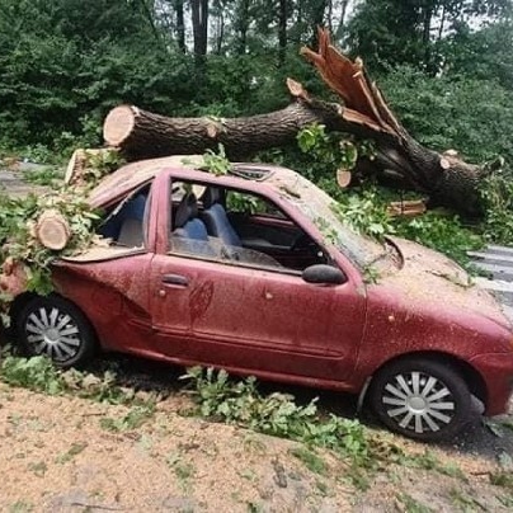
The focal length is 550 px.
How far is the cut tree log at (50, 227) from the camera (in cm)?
351.8
